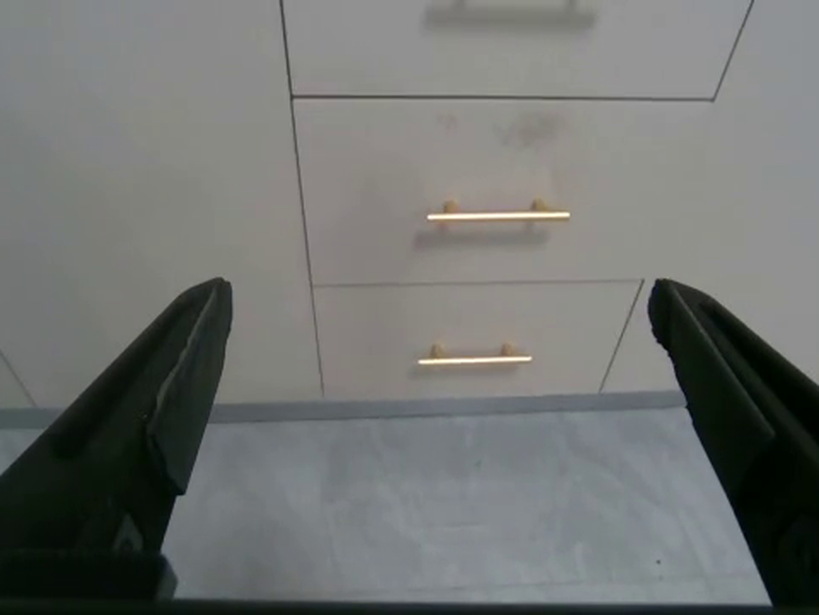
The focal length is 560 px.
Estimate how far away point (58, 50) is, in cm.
43.0
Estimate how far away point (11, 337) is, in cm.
61.4
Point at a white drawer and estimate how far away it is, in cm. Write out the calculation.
Pixel: (601, 156)
Edges: (304, 193), (703, 186)
Apparent size = sqrt((703 - 304)^2 + (193 - 186)^2) = 399 px
Physical size ≈ 40.3 cm
Depth = focal length * physical size / apparent size = 560 * 40.3 / 399 = 56.6 cm
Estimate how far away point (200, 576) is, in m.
0.667
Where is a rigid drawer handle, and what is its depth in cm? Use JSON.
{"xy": [511, 357], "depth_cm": 69.7}
